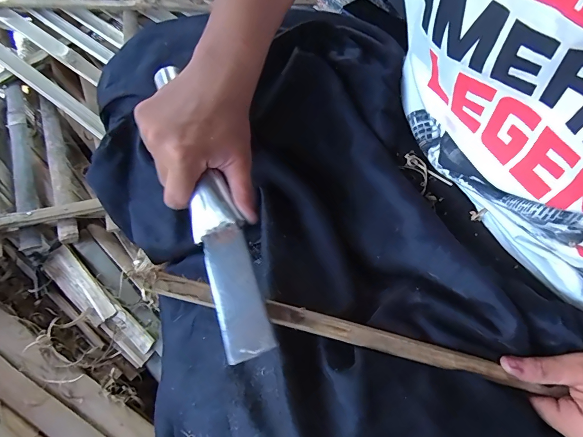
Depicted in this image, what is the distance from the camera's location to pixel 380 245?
0.33 m

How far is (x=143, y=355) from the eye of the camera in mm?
401

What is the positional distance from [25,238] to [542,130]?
51.5 centimetres

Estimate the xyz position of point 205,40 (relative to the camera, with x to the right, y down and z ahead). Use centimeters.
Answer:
(-7.2, -14.9, 29.7)

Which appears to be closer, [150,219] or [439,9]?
[439,9]

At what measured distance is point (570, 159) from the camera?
22.2 centimetres

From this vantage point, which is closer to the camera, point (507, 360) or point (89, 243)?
point (507, 360)

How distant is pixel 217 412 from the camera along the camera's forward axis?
0.950 feet

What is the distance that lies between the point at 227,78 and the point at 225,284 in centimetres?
16.2

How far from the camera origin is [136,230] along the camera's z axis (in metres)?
0.38

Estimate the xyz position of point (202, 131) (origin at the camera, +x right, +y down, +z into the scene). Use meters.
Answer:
(-0.068, -0.066, 0.269)

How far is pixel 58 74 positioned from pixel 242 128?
1.451 ft

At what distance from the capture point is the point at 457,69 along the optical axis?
10.25 inches

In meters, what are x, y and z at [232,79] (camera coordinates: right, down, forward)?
(-0.048, -0.112, 0.286)

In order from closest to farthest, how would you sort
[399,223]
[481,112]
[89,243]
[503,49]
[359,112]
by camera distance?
[503,49] < [481,112] < [399,223] < [359,112] < [89,243]

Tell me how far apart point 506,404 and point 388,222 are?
16.4cm

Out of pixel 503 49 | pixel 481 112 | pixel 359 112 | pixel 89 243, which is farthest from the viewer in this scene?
pixel 89 243

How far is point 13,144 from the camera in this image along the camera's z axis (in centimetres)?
48.3

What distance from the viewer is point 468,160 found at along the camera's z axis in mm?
289

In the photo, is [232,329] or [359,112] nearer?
[232,329]

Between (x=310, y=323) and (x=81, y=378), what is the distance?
28.0 centimetres

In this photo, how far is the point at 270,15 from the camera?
0.31 meters

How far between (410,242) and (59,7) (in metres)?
0.67
